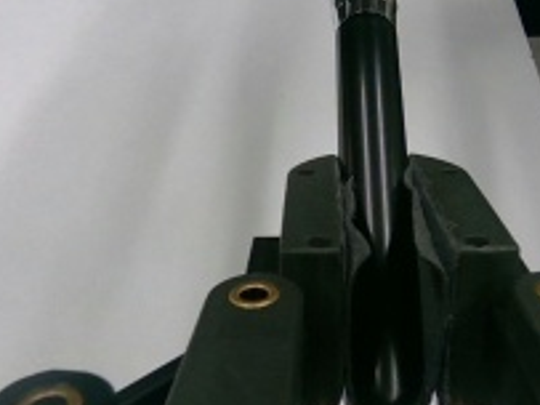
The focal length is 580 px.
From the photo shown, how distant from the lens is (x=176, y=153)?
245mm

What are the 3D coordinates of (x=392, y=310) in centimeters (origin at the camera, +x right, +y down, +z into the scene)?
(2.1, 1.8, 9.5)

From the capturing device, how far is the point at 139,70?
0.288 meters

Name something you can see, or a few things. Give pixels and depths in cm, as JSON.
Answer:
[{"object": "black-handled brush", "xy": [371, 81], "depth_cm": 11.3}]

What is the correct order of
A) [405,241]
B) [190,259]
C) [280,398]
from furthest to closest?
[190,259]
[405,241]
[280,398]

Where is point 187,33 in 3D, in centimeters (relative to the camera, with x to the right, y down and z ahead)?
(-4.2, -8.8, 31.2)

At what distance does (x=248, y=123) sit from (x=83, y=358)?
0.123 meters

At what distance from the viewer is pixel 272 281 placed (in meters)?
0.079

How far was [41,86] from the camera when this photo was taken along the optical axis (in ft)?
0.916

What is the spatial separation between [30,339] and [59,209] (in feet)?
0.185

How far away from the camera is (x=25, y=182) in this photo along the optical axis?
234 millimetres

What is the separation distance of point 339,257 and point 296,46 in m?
0.241

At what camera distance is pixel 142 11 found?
1.077 ft

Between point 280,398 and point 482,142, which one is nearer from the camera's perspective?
point 280,398

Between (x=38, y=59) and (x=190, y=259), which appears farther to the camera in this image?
(x=38, y=59)

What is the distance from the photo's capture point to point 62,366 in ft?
0.587

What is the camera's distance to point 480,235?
0.262 feet

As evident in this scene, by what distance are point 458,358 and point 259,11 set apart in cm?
28.2
